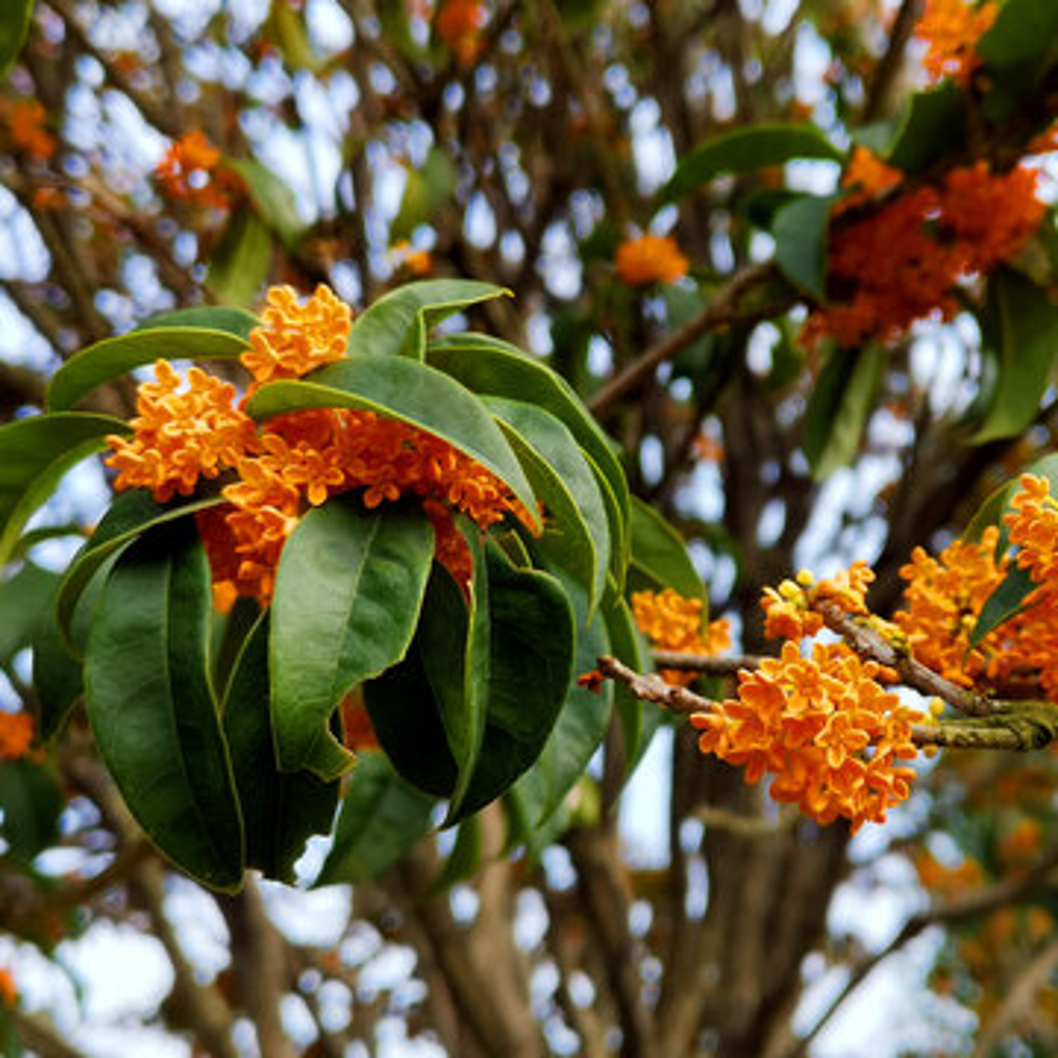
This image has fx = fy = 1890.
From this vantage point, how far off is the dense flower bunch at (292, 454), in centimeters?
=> About 42.8 cm.
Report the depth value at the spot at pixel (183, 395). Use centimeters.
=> About 43.7 cm.
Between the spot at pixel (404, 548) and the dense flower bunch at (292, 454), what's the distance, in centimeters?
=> About 3.5 cm.
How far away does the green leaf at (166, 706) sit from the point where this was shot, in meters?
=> About 0.427 m.
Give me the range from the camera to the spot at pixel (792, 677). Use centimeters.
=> About 40.5 cm.
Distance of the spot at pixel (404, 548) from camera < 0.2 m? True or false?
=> False.
